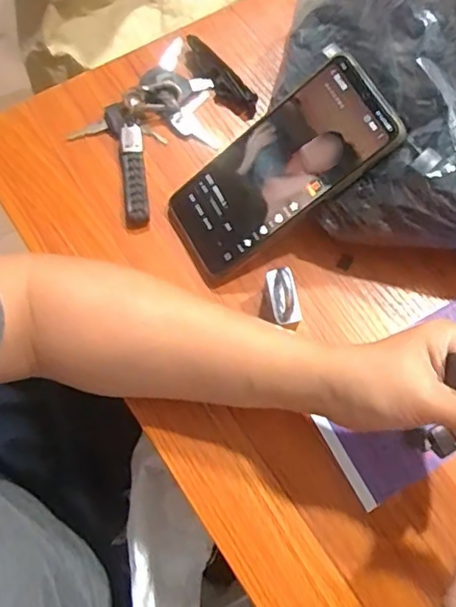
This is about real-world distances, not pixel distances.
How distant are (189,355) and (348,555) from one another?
0.17m

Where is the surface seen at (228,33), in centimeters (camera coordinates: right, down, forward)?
(0.1, -23.5, 49.1)

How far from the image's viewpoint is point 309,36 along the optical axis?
40.3cm

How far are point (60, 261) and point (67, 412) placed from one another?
0.742 ft

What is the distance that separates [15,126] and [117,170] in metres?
0.09

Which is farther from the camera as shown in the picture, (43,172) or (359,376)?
(43,172)

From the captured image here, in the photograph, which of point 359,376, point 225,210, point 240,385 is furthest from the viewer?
point 225,210

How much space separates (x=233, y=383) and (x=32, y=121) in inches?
10.91

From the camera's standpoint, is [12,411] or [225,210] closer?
[225,210]

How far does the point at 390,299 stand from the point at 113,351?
20.8 centimetres

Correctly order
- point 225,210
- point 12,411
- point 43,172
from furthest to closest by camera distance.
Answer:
point 12,411 → point 43,172 → point 225,210

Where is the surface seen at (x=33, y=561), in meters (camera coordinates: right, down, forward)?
(-0.109, 0.146, 0.322)

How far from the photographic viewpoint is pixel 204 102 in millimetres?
468

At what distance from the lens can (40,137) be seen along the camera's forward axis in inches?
17.89

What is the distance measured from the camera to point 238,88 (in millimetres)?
457

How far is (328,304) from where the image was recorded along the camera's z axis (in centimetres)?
41.2

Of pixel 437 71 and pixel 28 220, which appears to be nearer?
pixel 437 71

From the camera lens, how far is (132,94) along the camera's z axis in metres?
0.45

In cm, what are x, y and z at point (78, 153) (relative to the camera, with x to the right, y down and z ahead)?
(-11.8, -12.0, 45.9)

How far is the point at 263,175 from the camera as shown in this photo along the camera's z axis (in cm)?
39.2

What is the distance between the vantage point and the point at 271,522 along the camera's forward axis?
0.36 m

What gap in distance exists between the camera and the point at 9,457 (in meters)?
0.52

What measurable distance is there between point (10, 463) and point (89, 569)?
0.406 ft
